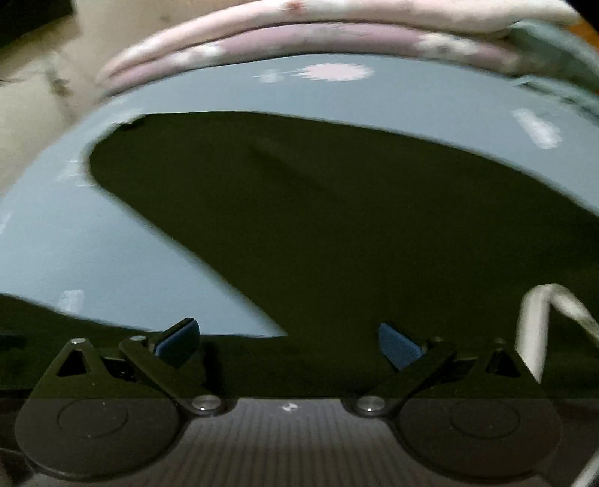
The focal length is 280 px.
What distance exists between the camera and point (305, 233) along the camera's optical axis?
0.21m

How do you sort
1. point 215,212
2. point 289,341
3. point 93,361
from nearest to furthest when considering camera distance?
point 93,361 < point 289,341 < point 215,212

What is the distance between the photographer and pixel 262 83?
47.4cm

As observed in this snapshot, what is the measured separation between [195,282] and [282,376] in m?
0.10

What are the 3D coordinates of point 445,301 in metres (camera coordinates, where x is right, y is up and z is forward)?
(0.095, -0.026, 0.154)

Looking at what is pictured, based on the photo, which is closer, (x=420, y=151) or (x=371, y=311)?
(x=371, y=311)

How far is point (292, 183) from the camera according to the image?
0.24 m

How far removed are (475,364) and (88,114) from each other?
4.406 feet

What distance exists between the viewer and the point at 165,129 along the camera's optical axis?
39.0 cm

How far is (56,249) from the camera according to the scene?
268 mm

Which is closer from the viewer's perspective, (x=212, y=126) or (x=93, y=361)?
(x=93, y=361)

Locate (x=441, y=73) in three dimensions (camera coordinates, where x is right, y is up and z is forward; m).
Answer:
(0.327, 0.405, 0.445)

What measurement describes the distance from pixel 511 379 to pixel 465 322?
98 mm

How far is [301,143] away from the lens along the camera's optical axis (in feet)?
0.93

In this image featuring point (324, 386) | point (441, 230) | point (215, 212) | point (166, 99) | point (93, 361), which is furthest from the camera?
point (166, 99)

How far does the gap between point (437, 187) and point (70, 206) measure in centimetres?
48.6

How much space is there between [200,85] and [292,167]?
20.29 inches

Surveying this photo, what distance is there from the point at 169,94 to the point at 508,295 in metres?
0.78

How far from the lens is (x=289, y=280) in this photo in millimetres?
185

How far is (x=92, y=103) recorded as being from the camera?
1237 mm

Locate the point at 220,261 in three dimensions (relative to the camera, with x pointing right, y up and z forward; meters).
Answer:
(-0.054, -0.002, 0.206)

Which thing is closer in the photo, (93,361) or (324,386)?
(93,361)

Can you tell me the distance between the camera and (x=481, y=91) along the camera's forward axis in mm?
375
